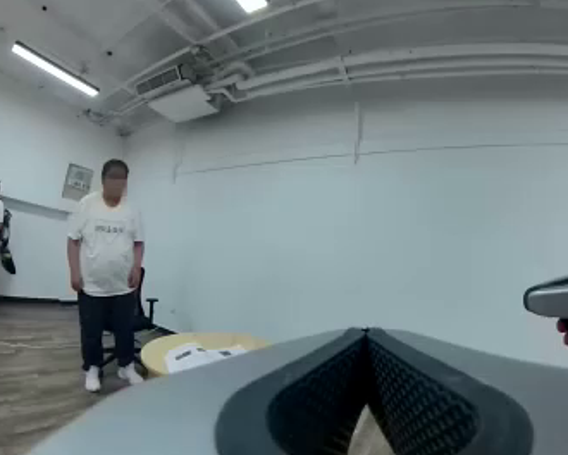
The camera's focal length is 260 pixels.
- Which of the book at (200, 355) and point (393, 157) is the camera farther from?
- Point (393, 157).
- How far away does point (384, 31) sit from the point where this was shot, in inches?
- ~85.3 inches.
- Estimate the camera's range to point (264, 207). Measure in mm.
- ~2827 millimeters.
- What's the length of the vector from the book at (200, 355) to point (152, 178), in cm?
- ~364.6 centimeters.
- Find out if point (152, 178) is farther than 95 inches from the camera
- Yes.
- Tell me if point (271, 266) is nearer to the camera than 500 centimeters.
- Yes.
